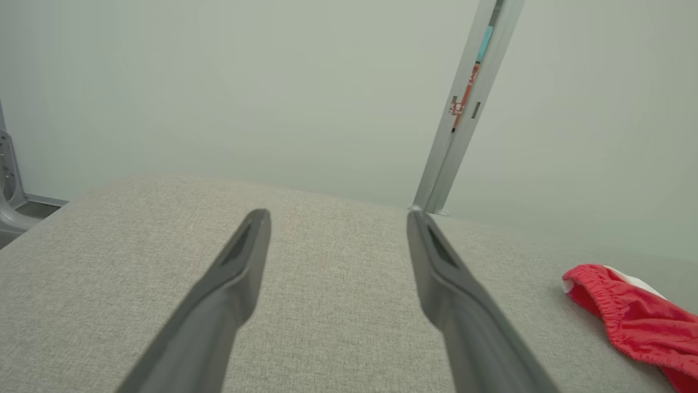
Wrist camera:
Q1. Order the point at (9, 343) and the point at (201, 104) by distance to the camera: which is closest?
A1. point at (9, 343)

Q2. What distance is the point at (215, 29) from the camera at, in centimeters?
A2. 67

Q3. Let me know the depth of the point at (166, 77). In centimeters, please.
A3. 71

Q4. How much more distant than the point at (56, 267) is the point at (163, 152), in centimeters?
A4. 50

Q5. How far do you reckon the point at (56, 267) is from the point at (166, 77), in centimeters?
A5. 55

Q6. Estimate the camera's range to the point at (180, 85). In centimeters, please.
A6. 71

